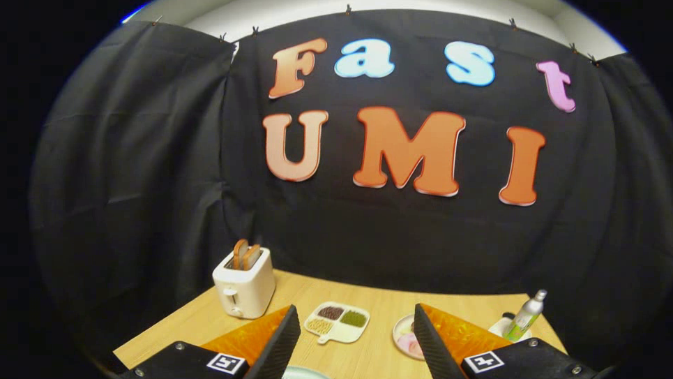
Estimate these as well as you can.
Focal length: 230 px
What distance separates the spot at (x=326, y=322) from the camera in m? Digits only.
=> 0.511
So how far away from us is the spray bottle seen at (x=526, y=315) in this picture in m? Digits only.
=> 0.310
How far off is the spot at (x=441, y=51) from whoever took this picture in m? Digits only.
=> 0.641
What depth does the camera see the spot at (x=372, y=216) at in m? Digits only.
=> 0.810
Camera-to-white toaster seen at (x=245, y=287) range in m? Digits only.
=> 0.493
How far does the camera sit from the spot at (x=305, y=320) in m? Digits only.
=> 0.532
Give the depth of the pink plate seen at (x=407, y=338) relative to the camera. I need it in m. Digits only.
=> 0.423
